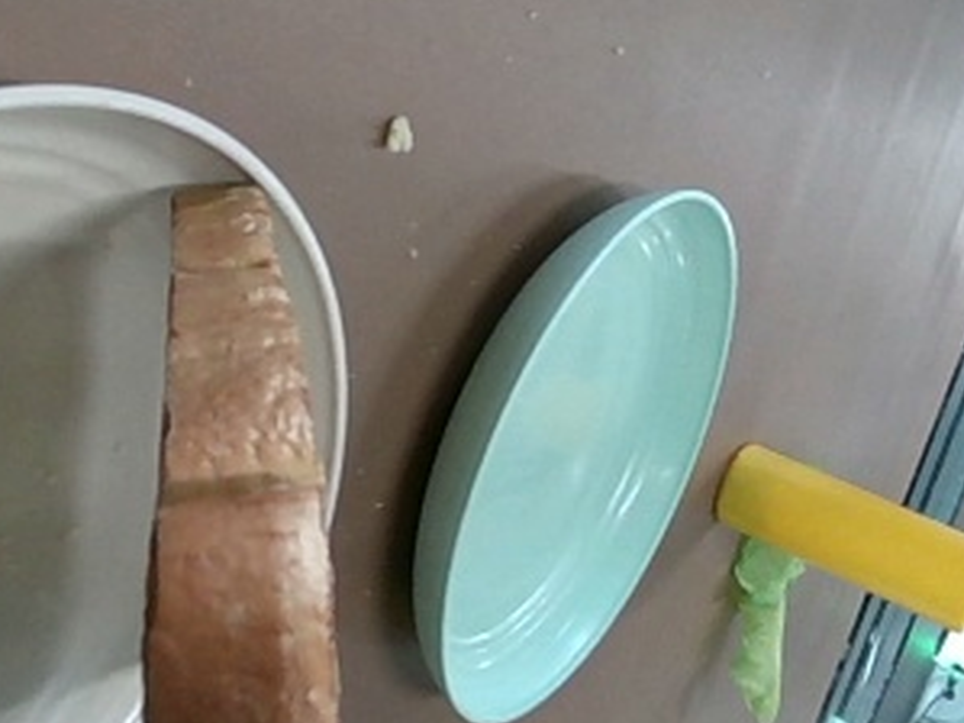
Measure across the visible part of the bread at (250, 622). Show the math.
True size ≈ 1.8 cm
Opposite edges: (150, 620), (333, 624)
Size in the image = sqrt((333 - 150)^2 + (624 - 620)^2) = 183 px
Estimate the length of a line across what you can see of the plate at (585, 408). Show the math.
True size ≈ 18.8 cm
Opposite edges: (448, 691), (696, 194)
Size in the image = sqrt((696 - 448)^2 + (691 - 194)^2) = 555 px
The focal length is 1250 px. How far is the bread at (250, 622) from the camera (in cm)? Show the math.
Depth = focal length * true size / size in the image = 1250 * 1.8 / 183 = 12.3 cm
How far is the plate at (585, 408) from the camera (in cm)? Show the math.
Depth = focal length * true size / size in the image = 1250 * 18.8 / 555 = 42.3 cm
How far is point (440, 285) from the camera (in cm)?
35.9
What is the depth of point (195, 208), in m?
0.206
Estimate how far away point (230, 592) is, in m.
0.122
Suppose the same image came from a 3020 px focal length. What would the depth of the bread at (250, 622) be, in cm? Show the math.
Depth = focal length * true size / size in the image = 3020 * 1.8 / 183 = 29.7 cm
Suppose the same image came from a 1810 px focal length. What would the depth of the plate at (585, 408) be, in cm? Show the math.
Depth = focal length * true size / size in the image = 1810 * 18.8 / 555 = 61.3 cm
